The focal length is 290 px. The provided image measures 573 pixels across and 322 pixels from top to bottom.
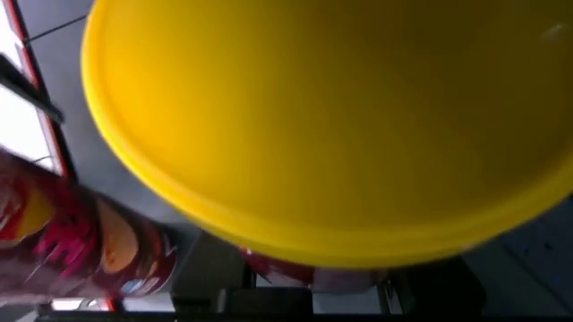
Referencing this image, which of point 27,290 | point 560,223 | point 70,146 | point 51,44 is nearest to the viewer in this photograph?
point 27,290

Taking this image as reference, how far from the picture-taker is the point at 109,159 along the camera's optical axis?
0.964 ft

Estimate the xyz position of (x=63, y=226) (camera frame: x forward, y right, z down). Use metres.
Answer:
(0.137, -0.102, 0.030)

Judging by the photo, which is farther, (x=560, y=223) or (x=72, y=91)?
(x=72, y=91)

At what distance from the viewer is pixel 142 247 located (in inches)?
7.85

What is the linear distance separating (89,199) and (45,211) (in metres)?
0.03

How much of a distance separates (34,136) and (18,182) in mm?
253

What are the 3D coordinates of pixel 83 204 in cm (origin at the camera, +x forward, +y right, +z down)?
(15.5, -10.6, 2.3)

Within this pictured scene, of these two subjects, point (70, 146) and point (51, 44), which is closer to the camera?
point (70, 146)

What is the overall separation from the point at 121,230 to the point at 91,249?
27mm

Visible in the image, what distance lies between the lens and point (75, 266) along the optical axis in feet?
0.48

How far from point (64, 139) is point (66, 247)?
0.731 ft

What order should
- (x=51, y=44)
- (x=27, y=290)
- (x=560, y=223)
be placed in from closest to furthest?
1. (x=27, y=290)
2. (x=560, y=223)
3. (x=51, y=44)

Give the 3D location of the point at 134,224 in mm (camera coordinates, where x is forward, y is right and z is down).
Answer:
(199, -100, 43)

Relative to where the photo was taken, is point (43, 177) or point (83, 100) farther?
point (83, 100)

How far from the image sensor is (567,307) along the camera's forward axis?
221 millimetres

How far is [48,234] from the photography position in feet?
0.43

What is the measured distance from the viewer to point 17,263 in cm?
12.0

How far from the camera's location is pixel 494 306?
22.1cm

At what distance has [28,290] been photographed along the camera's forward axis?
13.2 centimetres

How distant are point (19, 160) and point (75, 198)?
3.0 cm

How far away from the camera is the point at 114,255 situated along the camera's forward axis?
171mm

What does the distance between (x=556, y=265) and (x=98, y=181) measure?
38.9cm
